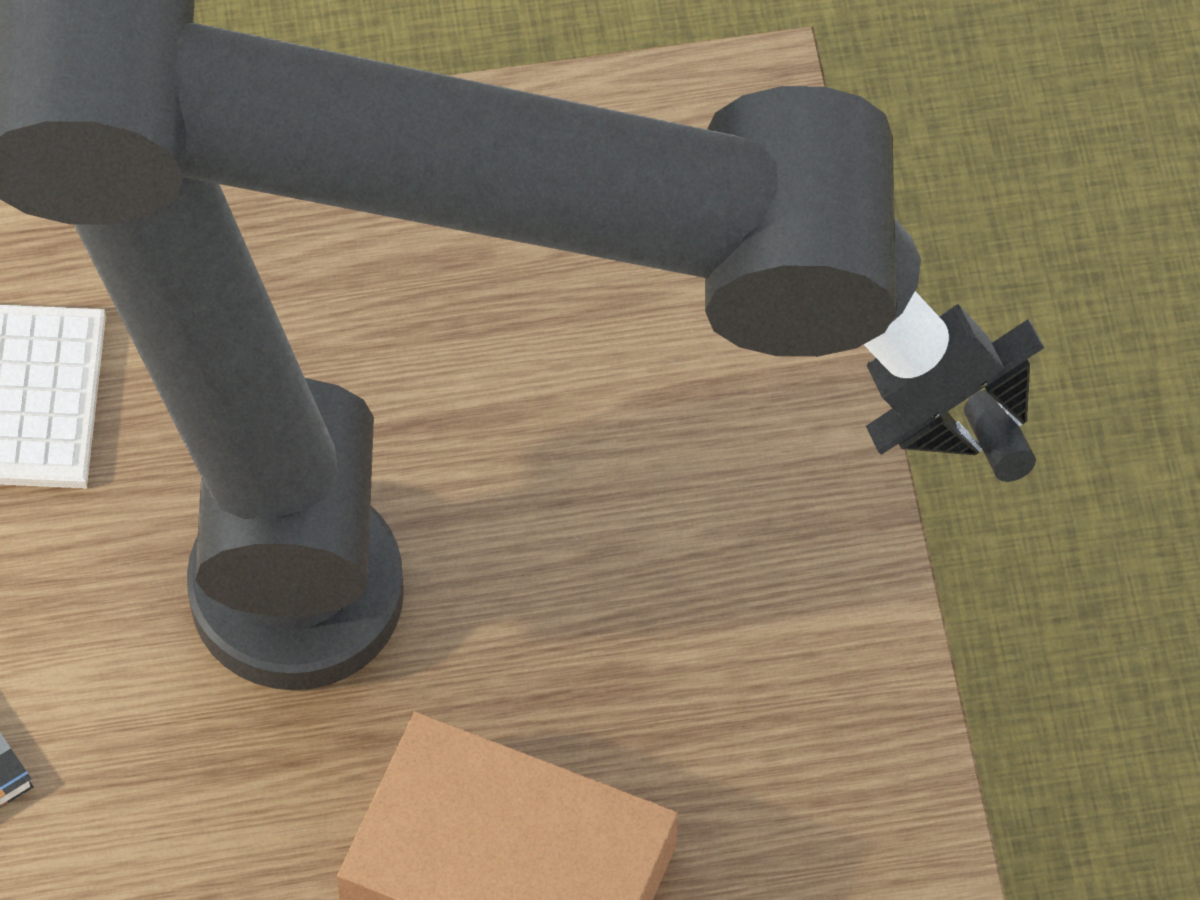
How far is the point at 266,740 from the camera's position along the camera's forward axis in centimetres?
279.6

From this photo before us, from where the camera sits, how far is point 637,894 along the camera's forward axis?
2.687m

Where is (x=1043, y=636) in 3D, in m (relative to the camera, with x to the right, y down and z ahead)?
(0.375, 0.157, 3.667)

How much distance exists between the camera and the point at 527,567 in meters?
2.854

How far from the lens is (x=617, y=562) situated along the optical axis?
9.371 feet

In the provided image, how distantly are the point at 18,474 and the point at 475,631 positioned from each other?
12.64 inches

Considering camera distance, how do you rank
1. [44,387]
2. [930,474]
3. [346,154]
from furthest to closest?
[930,474] > [44,387] > [346,154]

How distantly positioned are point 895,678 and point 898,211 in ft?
3.604

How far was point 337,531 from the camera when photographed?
2662mm

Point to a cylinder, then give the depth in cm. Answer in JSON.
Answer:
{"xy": [999, 438], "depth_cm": 261.2}

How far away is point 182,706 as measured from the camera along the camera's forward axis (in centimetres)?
280.6

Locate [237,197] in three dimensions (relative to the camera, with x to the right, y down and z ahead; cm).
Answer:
(-24.9, -17.3, 298.0)

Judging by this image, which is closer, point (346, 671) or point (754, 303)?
point (754, 303)

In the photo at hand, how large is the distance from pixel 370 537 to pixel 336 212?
269mm

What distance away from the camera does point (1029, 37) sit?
12.927 ft

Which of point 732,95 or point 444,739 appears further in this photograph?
point 732,95

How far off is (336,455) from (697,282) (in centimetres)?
37.3

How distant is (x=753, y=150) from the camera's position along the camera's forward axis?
240.5 centimetres
